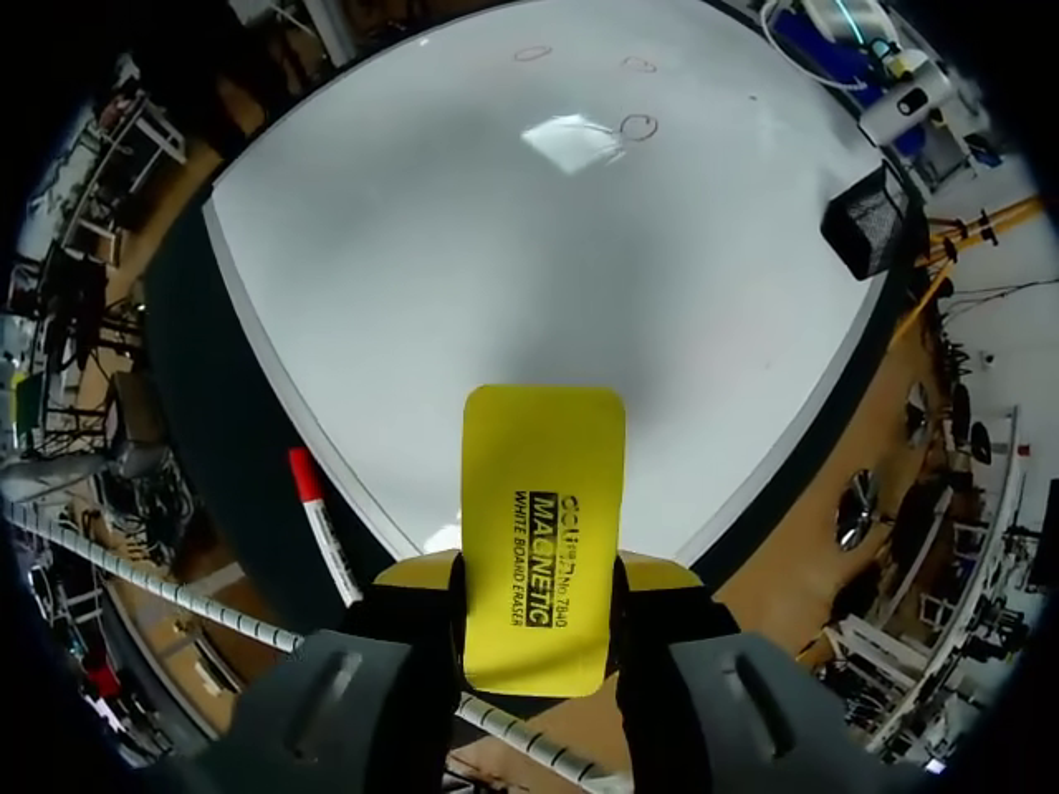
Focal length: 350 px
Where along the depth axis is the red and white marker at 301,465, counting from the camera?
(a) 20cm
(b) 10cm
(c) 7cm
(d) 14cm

(a) 20cm

